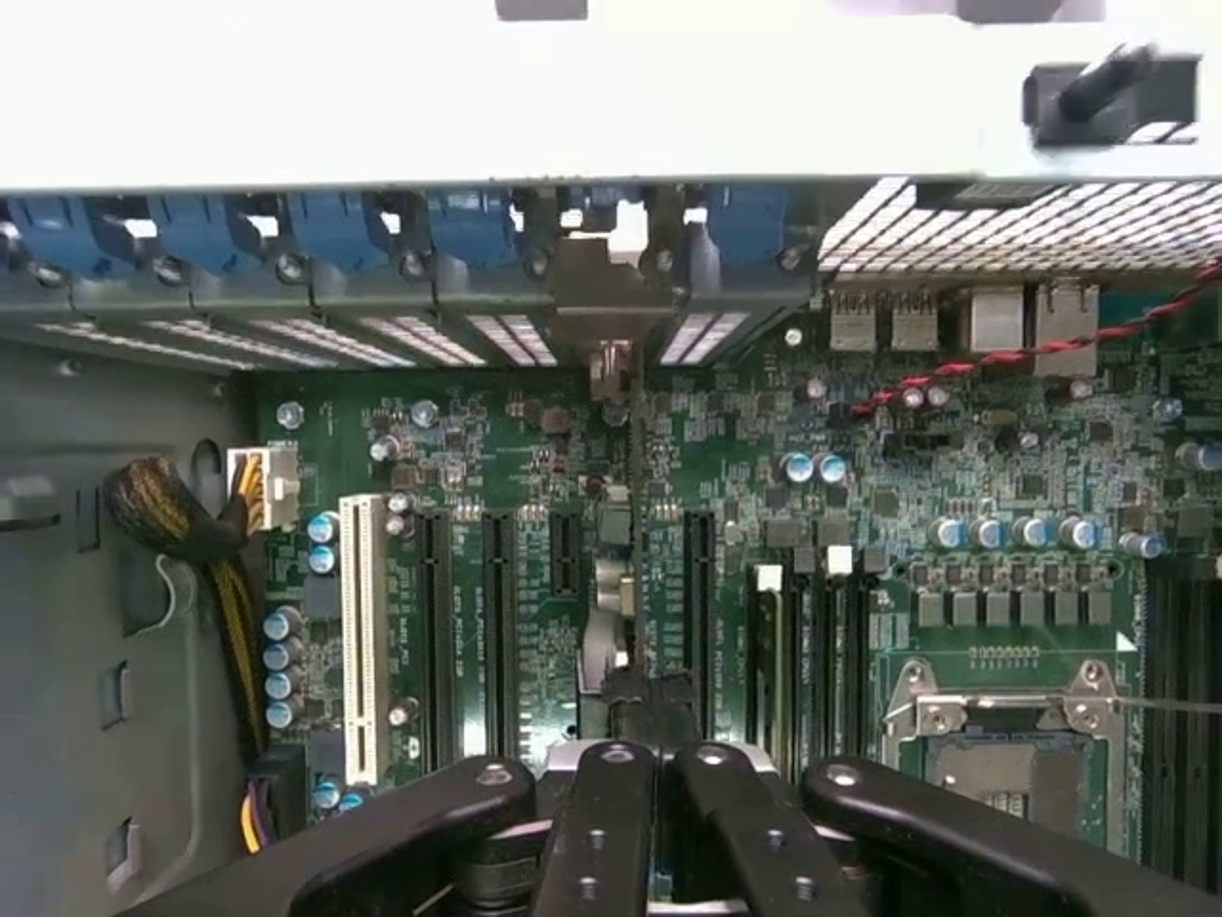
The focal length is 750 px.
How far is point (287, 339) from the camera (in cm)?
16.1
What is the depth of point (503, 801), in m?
0.097
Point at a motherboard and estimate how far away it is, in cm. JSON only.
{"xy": [905, 583], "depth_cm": 23.2}
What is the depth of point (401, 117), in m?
0.080
